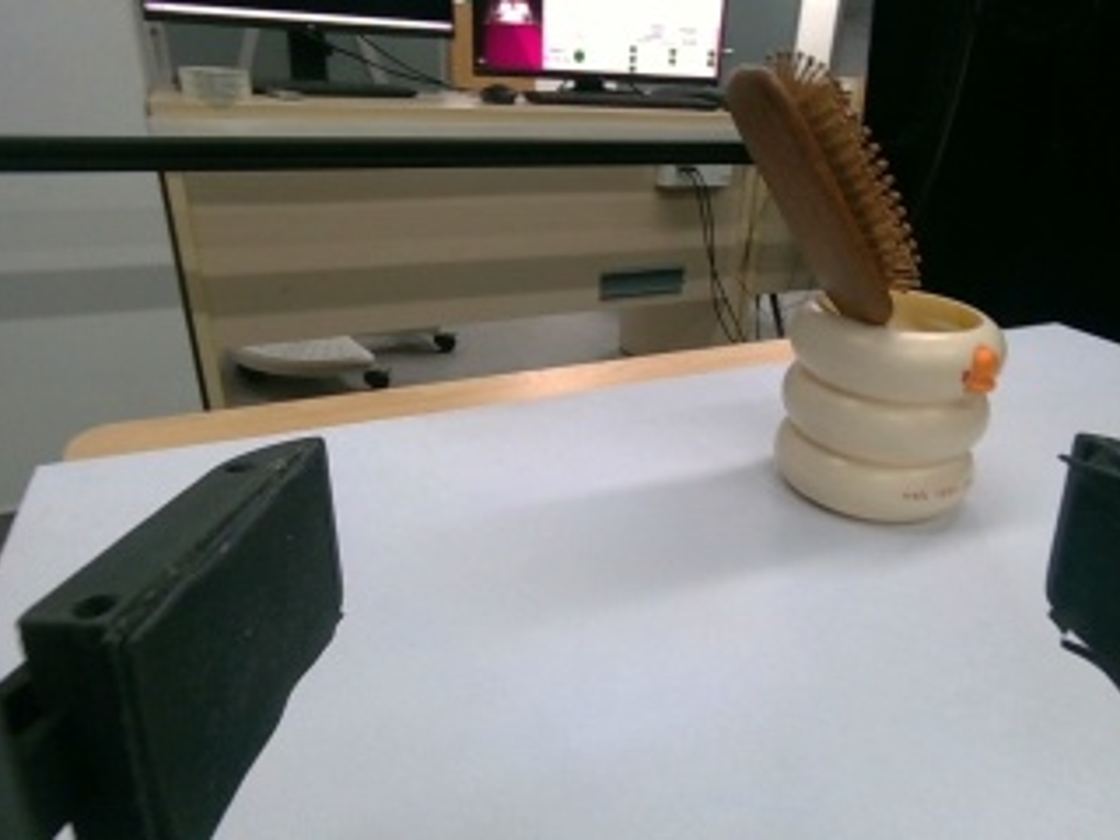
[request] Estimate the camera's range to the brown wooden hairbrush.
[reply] 30 cm
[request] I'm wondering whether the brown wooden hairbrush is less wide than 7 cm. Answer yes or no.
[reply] Yes
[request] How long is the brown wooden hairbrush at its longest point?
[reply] 11 cm
